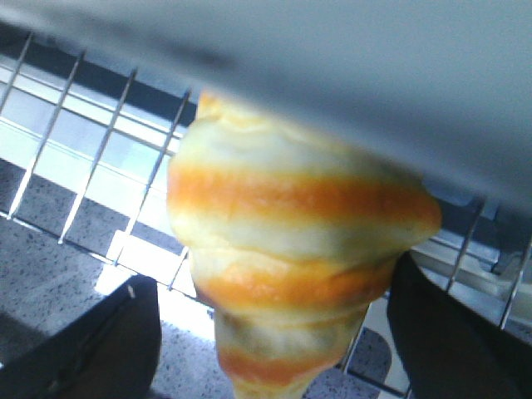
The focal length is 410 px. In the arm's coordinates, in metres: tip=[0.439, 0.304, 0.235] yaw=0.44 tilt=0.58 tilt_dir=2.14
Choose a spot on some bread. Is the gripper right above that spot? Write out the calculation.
Bread: pixel (296, 224)
Where the gripper would land: (274, 302)
Gap right in the image ≈ 0.007 m
Gap up in the image ≈ 0.020 m
Image right, in the arm's axes = (cos(yaw), sin(yaw)) = (cos(0.44), sin(0.44)) = (0.905, 0.426)
Image up, in the arm's axes = (-sin(yaw), cos(yaw)) = (-0.426, 0.905)
Move = gap right * image right + gap up * image up = 0.007 * (0.905, 0.426) + 0.020 * (-0.426, 0.905) = (-0.002, 0.021) m
Target = tip + move = (0.439, 0.304) + (-0.002, 0.021) = (0.437, 0.325) m
Distance to move = sqrt((-0.002)^2 + 0.021^2) = 0.021 m
Lined up (within 0.02 m)? 0.021 >= 0.02, so no
